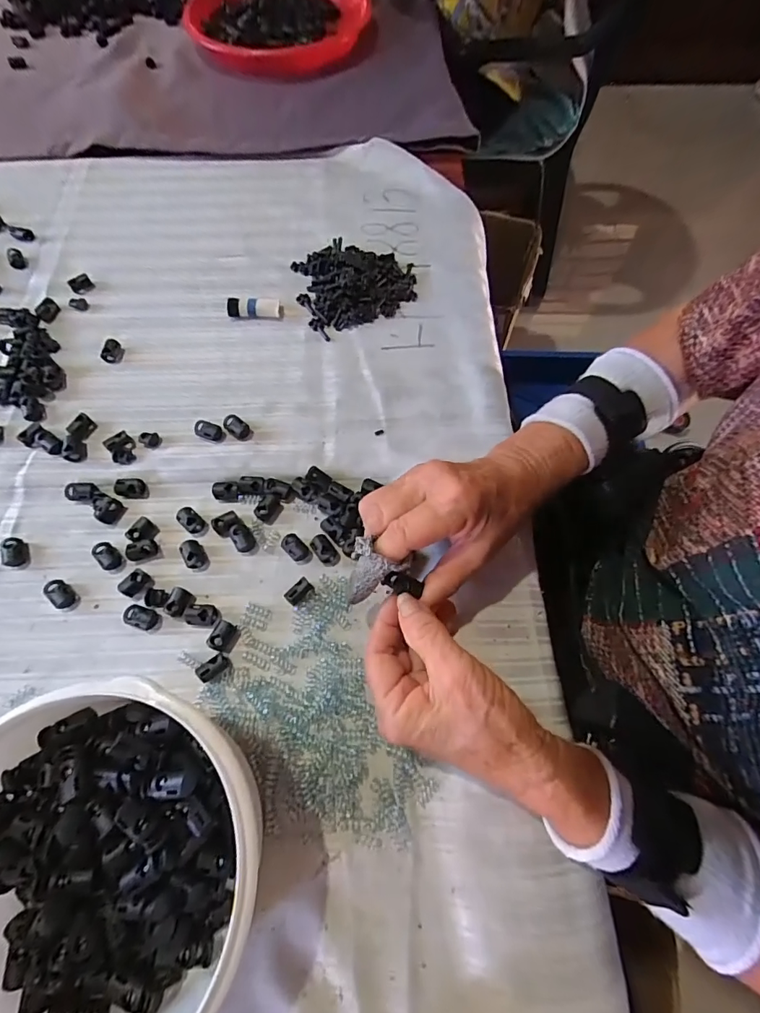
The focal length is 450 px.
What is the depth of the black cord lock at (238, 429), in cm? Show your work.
Edges: (225, 418), (251, 439)
Physical size ≈ 2.7 cm
Apparent size = √((251 − 225)² + (439 − 418)²) = 33 px
Distance = focal length × physical size ÷ apparent size = 450 × 2.7 ÷ 33 = 36.8 cm
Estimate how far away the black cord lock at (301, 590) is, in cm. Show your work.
Edges: (288, 603), (310, 583)
Physical size ≈ 2.1 cm
Apparent size = √((310 − 288)² + (603 − 583)²) = 30 px
Distance = focal length × physical size ÷ apparent size = 450 × 2.1 ÷ 30 = 31.5 cm
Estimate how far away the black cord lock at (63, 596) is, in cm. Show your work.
Edges: (49, 581), (72, 608)
Physical size ≈ 2.5 cm
Apparent size = √((72 − 49)² + (608 − 581)²) = 35 px
Distance = focal length × physical size ÷ apparent size = 450 × 2.5 ÷ 35 = 32.1 cm
